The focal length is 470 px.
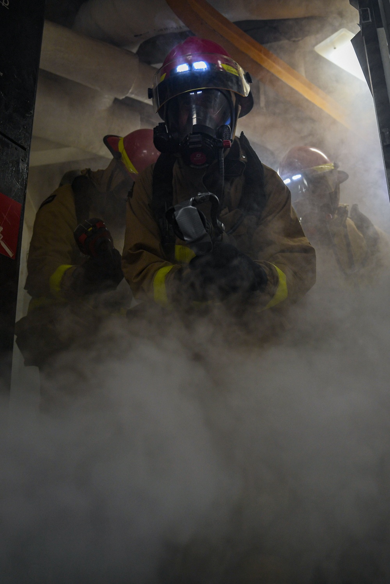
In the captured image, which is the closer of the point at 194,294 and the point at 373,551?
the point at 373,551

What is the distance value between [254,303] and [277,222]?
417 mm

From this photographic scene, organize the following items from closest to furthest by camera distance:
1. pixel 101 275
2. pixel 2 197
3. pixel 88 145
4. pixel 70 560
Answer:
1. pixel 70 560
2. pixel 2 197
3. pixel 101 275
4. pixel 88 145

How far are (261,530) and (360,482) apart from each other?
0.32 meters

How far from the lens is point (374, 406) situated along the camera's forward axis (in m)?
1.56

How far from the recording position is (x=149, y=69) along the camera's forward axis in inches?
128

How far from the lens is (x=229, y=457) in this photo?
4.70 ft

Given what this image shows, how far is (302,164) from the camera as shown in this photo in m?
3.16

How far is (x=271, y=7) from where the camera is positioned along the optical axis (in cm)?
297

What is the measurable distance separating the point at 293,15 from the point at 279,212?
1877 millimetres

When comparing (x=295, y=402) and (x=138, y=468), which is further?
(x=295, y=402)

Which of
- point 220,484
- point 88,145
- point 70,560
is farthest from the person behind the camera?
point 88,145

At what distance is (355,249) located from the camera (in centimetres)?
278

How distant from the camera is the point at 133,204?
1945 millimetres

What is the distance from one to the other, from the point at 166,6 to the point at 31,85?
1679 millimetres

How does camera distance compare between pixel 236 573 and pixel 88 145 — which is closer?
pixel 236 573

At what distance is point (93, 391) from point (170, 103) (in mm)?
1265

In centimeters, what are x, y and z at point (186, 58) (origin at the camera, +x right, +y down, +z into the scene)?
(-4, -102, 205)

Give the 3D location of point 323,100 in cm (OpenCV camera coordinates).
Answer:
(89, -134, 327)

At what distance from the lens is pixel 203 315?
1.76 meters

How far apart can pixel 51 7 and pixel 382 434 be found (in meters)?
3.41

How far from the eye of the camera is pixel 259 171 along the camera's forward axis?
196 cm

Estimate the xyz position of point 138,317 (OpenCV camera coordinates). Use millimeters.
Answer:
(-217, 99, 1801)
